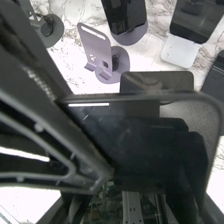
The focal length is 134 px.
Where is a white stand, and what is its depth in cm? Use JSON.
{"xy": [181, 52], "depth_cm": 27.2}
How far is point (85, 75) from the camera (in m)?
0.310
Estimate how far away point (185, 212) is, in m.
0.068
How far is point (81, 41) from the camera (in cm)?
22.2
